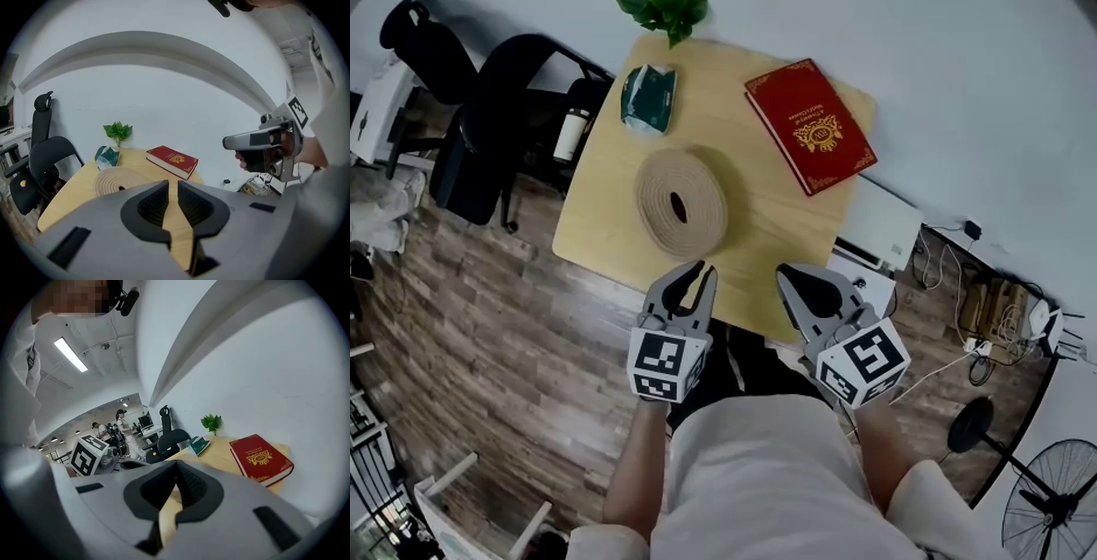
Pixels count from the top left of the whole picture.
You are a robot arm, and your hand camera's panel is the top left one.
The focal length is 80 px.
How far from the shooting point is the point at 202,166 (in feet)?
2.486

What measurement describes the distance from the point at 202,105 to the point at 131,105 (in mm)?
512

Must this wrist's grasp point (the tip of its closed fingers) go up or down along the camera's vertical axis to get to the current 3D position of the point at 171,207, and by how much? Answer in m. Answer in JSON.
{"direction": "down", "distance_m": 0.173}

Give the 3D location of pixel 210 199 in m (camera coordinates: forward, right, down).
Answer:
(0.060, 0.032, 0.052)

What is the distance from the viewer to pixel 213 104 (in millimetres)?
594

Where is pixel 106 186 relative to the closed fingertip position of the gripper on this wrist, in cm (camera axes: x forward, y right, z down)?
(6.5, -20.2, 7.6)

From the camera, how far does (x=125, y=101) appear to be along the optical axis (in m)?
0.483

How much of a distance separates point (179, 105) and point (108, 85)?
1.741 feet

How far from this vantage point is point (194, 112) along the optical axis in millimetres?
589

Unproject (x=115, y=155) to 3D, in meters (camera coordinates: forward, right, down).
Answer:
(0.386, -0.319, 0.082)

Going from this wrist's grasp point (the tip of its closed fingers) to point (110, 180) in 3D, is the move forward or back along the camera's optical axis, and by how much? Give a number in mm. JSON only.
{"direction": "forward", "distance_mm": 86}

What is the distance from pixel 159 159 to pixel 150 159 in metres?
0.076

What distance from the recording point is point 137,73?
0.436 metres

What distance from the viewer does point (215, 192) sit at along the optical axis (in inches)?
2.80

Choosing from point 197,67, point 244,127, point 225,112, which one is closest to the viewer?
point 197,67

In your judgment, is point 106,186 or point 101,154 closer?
point 106,186

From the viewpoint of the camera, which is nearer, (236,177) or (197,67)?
(197,67)

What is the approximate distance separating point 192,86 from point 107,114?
2.117ft

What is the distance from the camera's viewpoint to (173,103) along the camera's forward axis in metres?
0.545

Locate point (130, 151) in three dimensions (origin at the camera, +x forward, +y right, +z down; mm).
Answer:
(533, -306, 80)

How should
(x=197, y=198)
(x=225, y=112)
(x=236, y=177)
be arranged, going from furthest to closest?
(x=236, y=177) → (x=225, y=112) → (x=197, y=198)

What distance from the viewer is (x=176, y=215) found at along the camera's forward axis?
208mm

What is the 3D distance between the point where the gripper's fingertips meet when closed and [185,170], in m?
0.281

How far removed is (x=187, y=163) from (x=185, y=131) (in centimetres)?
26.9

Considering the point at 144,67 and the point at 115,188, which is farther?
the point at 144,67

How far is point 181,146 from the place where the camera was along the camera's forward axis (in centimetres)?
65.3

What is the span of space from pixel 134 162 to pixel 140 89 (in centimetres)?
46.9
